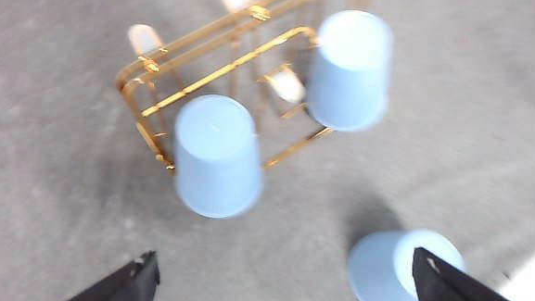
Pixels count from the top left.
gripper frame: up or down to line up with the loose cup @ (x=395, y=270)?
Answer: down
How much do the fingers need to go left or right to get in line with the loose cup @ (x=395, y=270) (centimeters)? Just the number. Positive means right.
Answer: +7.9
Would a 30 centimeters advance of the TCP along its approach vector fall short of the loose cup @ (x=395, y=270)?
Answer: no
